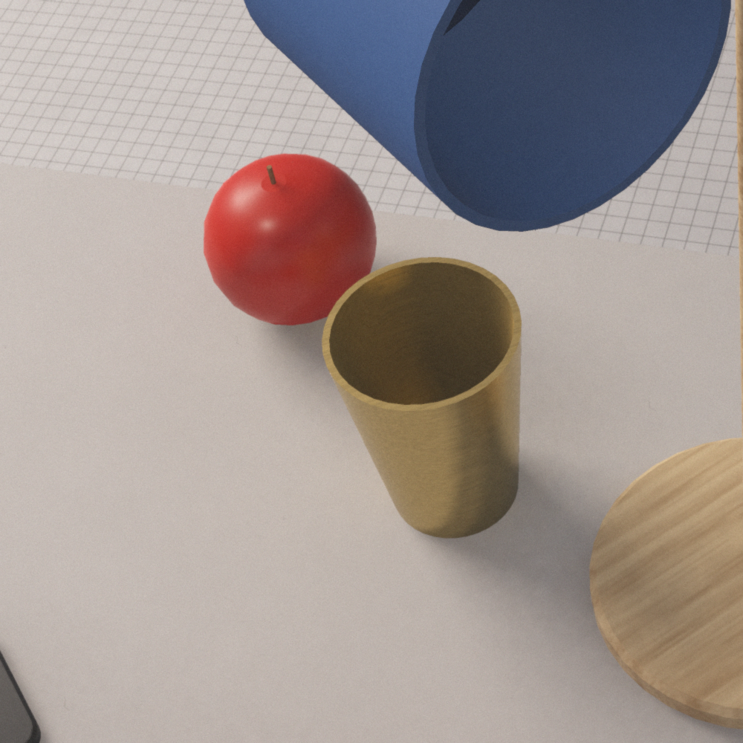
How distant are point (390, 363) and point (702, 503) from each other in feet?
0.477

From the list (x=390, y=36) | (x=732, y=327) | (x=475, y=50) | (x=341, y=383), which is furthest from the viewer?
(x=732, y=327)

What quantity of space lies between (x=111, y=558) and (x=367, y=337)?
15.9cm

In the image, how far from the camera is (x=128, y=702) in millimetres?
771

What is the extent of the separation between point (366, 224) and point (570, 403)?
12.8 centimetres

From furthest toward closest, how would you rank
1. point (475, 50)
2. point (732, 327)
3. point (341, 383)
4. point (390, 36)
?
point (732, 327), point (341, 383), point (475, 50), point (390, 36)

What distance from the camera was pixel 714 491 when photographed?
2.536 feet

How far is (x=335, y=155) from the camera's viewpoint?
7.207 ft

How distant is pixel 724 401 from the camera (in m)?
0.820

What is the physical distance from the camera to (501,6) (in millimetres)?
512

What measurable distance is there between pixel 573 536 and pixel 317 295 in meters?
0.167

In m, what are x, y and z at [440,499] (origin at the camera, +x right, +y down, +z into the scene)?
(0.029, 0.054, 0.768)

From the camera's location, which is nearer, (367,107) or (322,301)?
(367,107)

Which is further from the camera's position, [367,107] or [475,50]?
[475,50]

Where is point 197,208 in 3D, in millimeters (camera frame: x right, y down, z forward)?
(-91, -85, 955)

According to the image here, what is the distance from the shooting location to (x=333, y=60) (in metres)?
0.441

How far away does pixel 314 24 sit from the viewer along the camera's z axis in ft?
1.454

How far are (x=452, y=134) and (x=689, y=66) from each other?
65mm

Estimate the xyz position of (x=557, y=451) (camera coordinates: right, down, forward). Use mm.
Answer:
(83, 36, 817)

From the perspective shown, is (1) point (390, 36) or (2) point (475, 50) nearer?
(1) point (390, 36)

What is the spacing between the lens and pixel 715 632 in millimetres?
730

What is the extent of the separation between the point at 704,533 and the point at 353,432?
0.569 feet

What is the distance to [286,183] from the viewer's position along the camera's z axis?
0.845 meters
